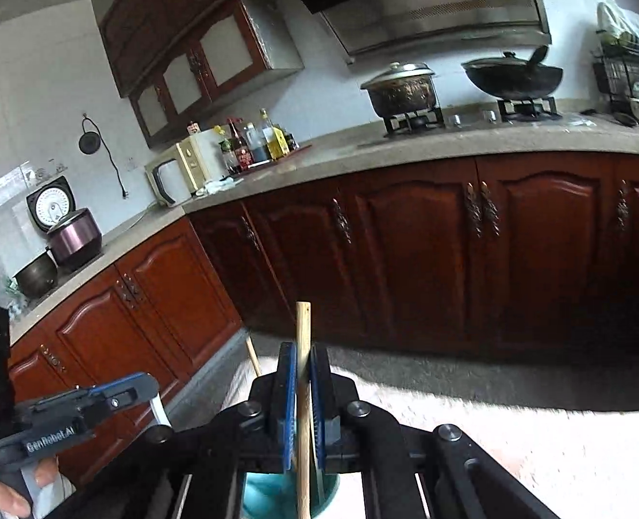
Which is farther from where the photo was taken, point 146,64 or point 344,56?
point 146,64

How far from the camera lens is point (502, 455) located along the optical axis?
23.2 centimetres

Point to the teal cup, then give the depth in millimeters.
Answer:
(265, 501), 233 millimeters

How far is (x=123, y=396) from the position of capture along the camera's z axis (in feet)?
0.495

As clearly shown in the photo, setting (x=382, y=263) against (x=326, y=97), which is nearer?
(x=382, y=263)

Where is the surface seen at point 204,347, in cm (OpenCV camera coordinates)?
(-55.9, 43.0, 132.3)

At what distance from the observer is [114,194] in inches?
54.70

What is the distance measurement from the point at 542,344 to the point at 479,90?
958 millimetres

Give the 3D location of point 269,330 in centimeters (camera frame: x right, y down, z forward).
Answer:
(-25.3, 36.1, 145.1)

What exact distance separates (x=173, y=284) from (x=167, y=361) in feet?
1.160

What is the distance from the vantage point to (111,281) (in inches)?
37.22

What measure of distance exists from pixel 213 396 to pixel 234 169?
1.089 m

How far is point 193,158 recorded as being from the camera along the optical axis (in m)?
1.315

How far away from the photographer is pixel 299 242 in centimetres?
103.0

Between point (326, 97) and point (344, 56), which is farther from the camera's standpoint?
point (326, 97)

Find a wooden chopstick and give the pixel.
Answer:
(302, 333)

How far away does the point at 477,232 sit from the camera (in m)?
0.702

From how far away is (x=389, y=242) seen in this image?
861 mm

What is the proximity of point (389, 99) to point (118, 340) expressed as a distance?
130.8cm
